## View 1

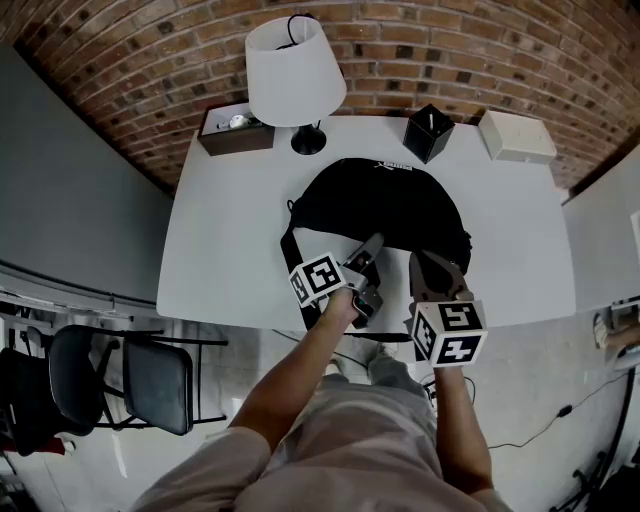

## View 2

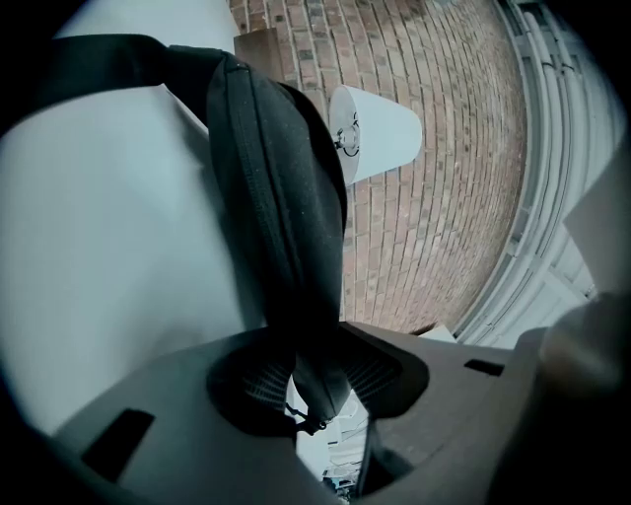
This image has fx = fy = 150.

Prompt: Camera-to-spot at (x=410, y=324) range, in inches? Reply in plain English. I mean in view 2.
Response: Maybe 40.3 inches.

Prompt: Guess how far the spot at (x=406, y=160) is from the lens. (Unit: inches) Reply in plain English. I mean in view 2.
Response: Its depth is about 11.3 inches.

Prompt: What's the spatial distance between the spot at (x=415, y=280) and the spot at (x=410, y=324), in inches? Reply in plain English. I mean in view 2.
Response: My estimate is 21.6 inches.

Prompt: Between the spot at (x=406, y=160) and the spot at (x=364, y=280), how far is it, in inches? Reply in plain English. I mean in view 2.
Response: They're about 20.8 inches apart.

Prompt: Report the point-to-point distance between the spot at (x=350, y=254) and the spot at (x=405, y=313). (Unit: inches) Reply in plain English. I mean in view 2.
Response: They're about 28.2 inches apart.

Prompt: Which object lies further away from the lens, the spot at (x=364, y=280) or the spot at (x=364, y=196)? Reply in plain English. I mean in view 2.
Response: The spot at (x=364, y=280) is further away.

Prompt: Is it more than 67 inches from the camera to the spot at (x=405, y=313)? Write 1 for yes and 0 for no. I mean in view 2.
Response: 0

